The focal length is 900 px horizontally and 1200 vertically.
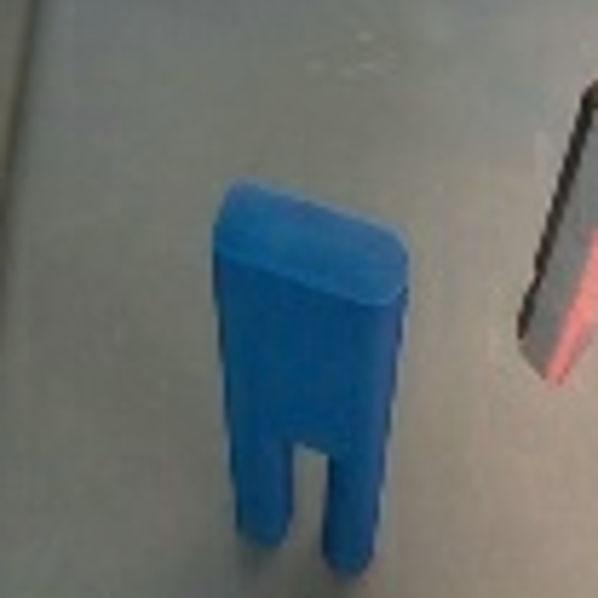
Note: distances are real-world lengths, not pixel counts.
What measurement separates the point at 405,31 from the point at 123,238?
0.129 meters

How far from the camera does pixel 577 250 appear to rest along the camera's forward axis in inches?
4.68

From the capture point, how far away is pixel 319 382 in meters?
0.196

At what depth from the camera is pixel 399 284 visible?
6.91 inches

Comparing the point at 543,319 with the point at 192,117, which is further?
the point at 192,117

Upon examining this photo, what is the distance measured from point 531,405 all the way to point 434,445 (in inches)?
1.30

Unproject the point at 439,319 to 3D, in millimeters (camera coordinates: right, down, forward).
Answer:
(46, 5, 295)

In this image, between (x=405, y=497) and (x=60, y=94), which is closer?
(x=405, y=497)

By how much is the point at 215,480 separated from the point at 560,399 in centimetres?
10.8

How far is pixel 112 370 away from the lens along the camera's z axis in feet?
0.934

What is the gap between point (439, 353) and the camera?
28.9 cm

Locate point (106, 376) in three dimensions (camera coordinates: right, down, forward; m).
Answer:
(-0.061, 0.018, 0.284)

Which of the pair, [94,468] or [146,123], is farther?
[146,123]

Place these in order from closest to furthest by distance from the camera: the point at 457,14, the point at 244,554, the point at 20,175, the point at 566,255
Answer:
the point at 566,255 → the point at 244,554 → the point at 20,175 → the point at 457,14

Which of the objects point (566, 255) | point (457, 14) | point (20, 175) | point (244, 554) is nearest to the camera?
point (566, 255)

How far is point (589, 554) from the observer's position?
0.259m

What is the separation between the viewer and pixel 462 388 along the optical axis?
11.16 inches

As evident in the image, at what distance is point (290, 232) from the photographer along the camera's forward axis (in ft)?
0.591

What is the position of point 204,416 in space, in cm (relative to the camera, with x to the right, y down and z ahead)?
(-2.9, 2.7, 27.8)

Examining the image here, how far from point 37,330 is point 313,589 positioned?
0.110 meters

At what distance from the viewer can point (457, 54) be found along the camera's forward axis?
13.75 inches

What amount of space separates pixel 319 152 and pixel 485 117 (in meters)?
0.063

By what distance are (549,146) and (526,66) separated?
3.2 centimetres
